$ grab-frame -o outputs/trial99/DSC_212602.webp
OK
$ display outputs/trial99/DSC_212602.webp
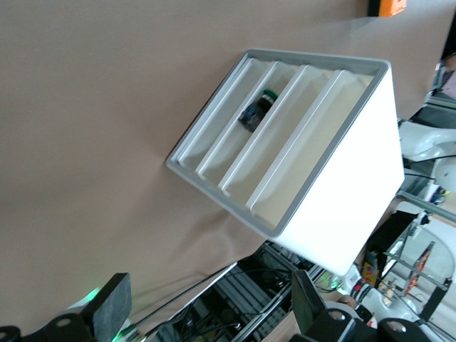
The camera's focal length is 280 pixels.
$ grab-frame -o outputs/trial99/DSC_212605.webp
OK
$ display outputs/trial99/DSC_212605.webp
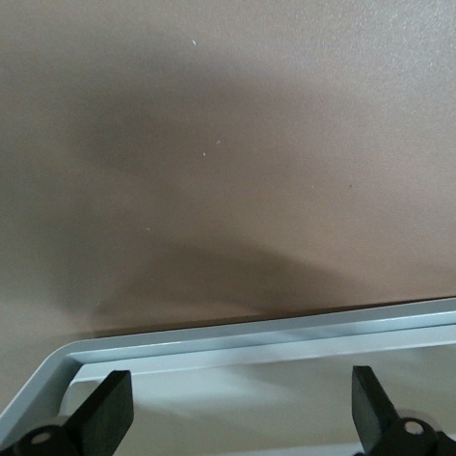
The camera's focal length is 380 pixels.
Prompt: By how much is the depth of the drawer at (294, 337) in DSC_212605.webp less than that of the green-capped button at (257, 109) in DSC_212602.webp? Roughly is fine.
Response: 29 cm

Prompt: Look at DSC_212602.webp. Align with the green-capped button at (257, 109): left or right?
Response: right

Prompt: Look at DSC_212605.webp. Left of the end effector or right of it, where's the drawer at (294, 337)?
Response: right

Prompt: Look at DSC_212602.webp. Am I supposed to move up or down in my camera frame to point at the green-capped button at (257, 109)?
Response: up

